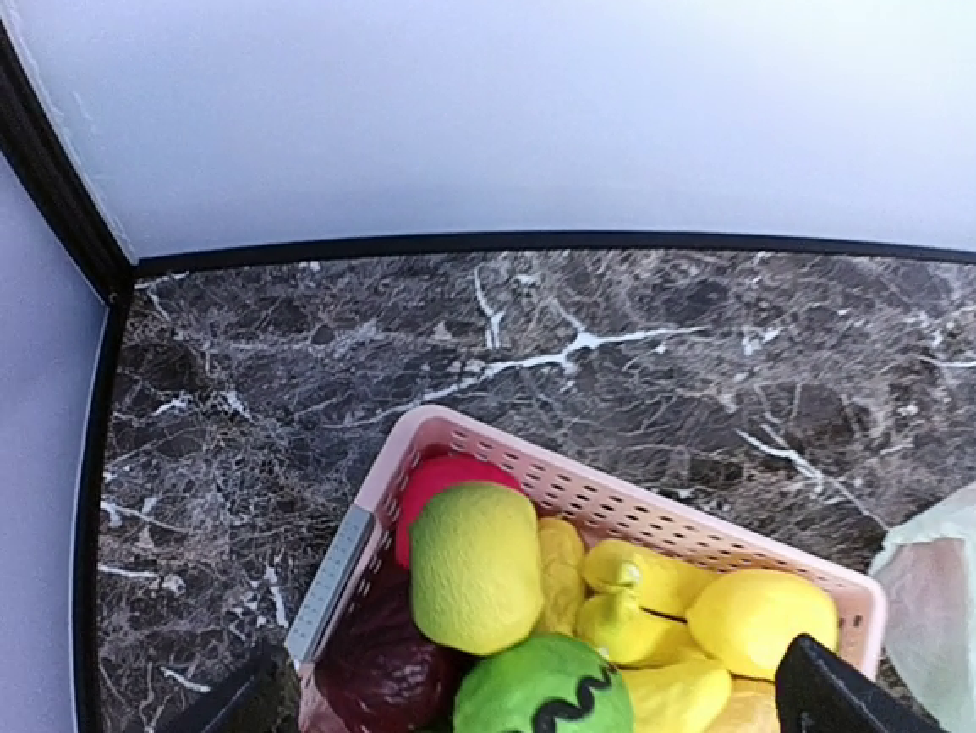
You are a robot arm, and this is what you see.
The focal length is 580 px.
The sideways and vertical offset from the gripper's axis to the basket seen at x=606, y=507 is 4.0cm to the right and 10.6cm down.
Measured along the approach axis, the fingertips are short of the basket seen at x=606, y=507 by 19.2cm.
